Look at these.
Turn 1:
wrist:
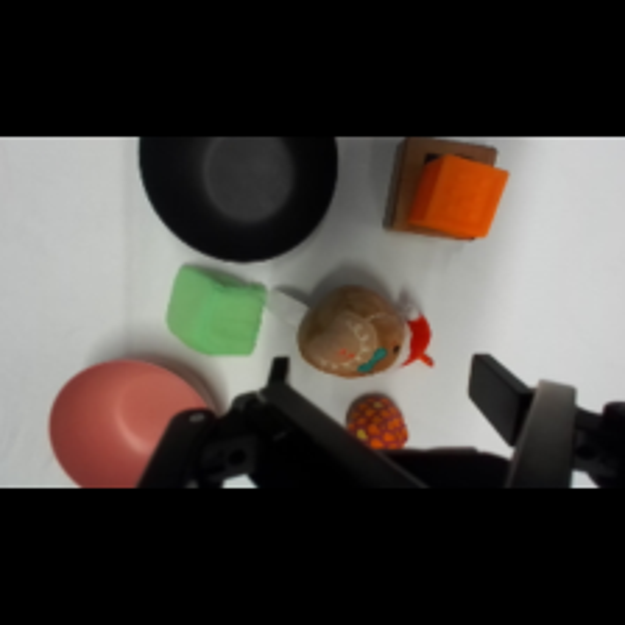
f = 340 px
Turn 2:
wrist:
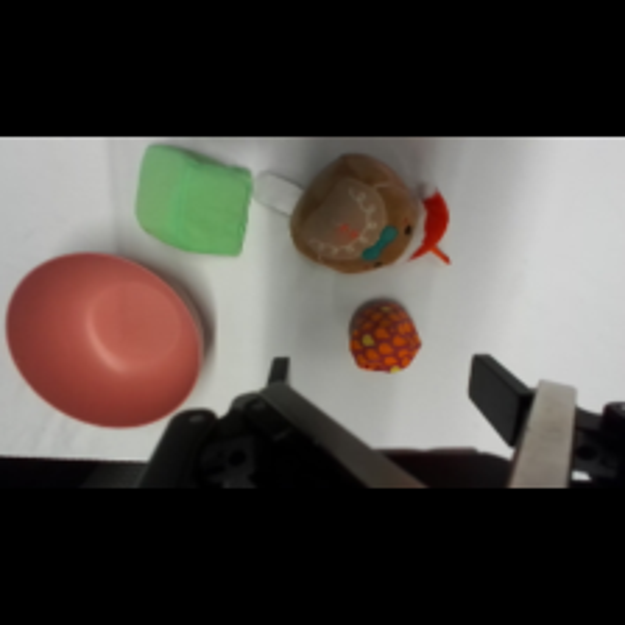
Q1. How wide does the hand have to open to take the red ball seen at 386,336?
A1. roughly 6.4 centimeters

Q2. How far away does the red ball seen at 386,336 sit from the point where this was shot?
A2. roughly 31.6 centimeters

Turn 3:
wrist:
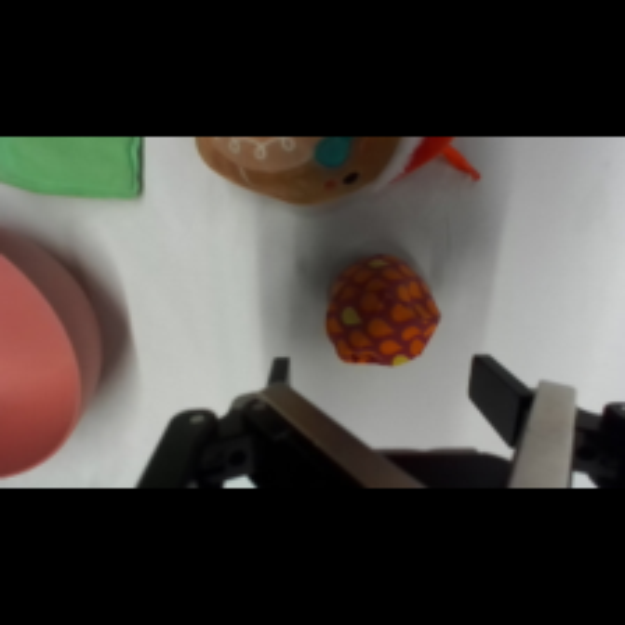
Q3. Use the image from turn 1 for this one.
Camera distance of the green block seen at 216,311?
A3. roughly 34.3 centimeters

